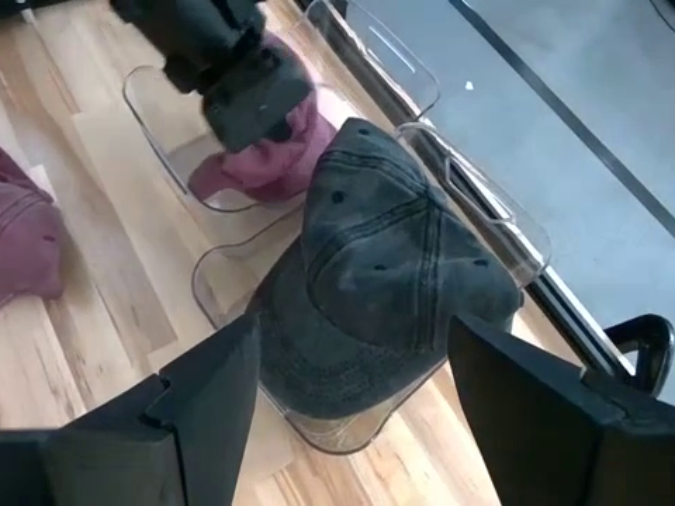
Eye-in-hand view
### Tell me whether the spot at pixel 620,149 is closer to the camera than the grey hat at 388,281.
nope

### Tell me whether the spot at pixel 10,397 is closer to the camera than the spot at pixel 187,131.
yep

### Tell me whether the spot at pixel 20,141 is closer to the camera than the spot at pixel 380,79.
yep

